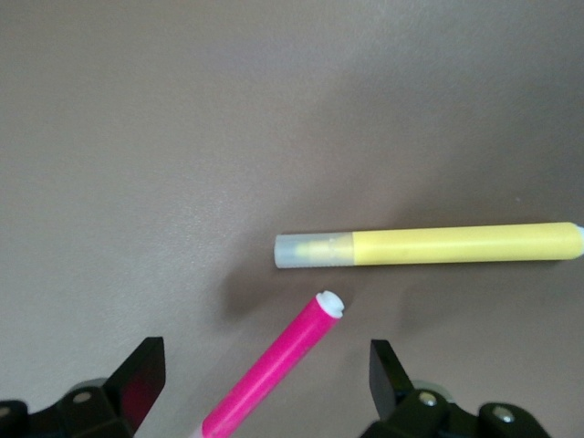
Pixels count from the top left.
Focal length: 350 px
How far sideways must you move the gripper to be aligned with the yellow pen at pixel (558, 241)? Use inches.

right by 5.0

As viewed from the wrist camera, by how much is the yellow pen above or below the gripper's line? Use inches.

up by 2.0

